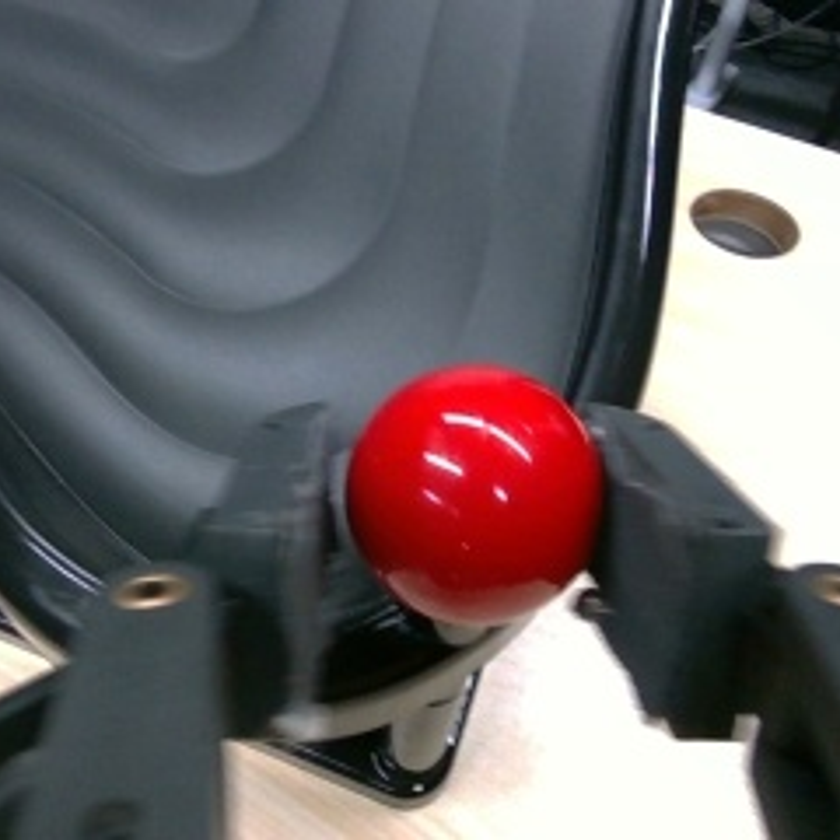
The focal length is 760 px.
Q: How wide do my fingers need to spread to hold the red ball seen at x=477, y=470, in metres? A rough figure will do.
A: 0.03
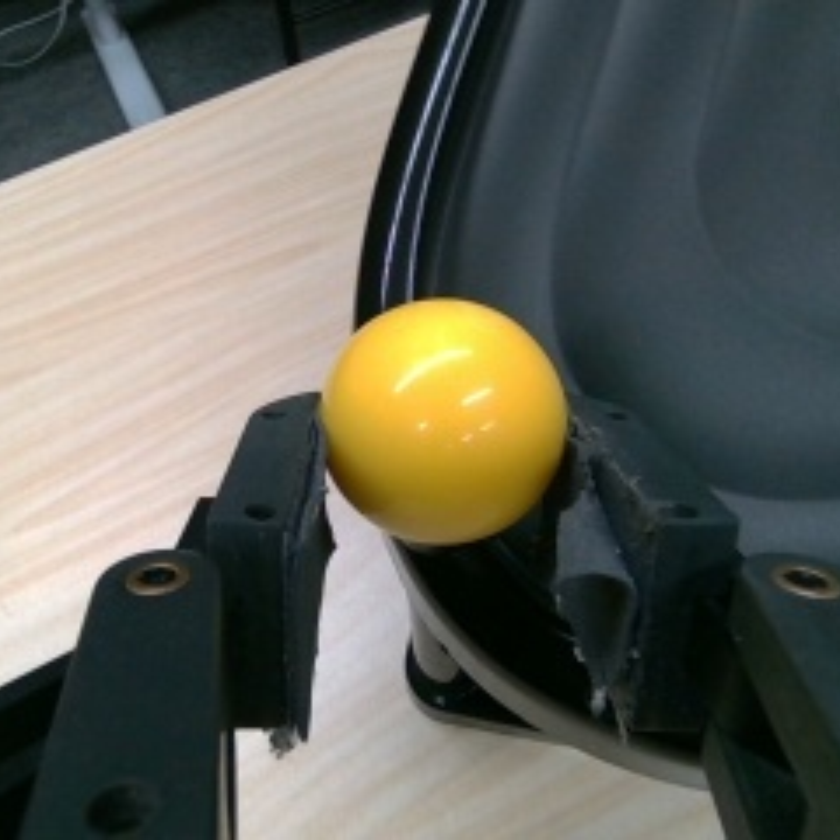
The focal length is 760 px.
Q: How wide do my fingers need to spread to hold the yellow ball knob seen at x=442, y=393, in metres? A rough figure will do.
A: 0.03
